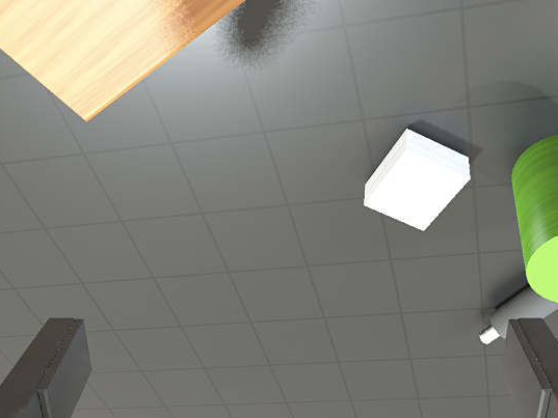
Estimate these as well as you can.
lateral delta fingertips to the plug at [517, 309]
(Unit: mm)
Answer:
right 81 mm
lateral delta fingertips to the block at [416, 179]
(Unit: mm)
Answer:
right 36 mm
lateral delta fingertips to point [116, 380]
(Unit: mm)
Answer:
left 91 mm
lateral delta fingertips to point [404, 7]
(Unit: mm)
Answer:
right 29 mm
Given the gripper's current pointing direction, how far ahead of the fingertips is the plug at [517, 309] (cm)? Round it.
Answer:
9 cm
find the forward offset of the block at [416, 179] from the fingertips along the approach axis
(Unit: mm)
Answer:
71 mm
